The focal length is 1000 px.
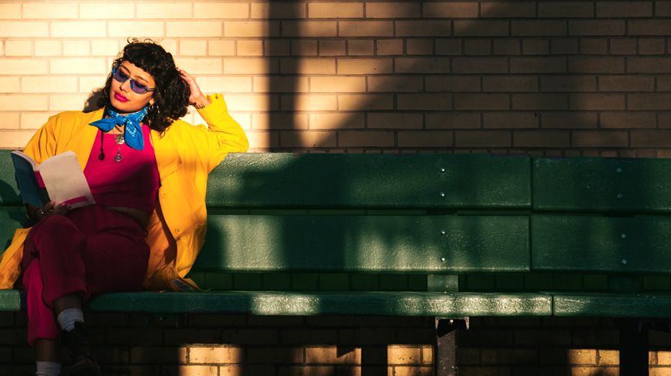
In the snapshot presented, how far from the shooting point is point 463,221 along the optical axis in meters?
4.55

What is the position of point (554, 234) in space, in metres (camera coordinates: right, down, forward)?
(0.97, 0.21, 4.53)

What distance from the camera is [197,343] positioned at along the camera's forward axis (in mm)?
5169

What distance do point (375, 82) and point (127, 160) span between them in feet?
4.67

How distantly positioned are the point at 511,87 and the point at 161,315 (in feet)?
7.24

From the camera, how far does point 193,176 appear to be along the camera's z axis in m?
4.46

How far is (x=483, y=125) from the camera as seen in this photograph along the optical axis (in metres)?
5.18

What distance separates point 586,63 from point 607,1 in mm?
343

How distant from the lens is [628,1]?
17.1ft

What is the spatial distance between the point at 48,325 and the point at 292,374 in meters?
1.69

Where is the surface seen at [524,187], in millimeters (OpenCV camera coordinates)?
(842, -5, 4535)

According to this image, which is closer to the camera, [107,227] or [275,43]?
[107,227]

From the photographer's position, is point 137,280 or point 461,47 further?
point 461,47

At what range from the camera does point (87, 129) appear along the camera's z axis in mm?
4429

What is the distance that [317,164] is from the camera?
4.57m

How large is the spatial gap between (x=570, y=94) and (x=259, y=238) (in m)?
1.81

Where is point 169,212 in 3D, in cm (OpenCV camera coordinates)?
(-73, 11, 438)

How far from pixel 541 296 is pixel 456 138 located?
126cm

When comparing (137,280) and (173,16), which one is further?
(173,16)

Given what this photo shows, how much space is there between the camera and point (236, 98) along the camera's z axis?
512cm

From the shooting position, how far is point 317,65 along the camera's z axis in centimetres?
514
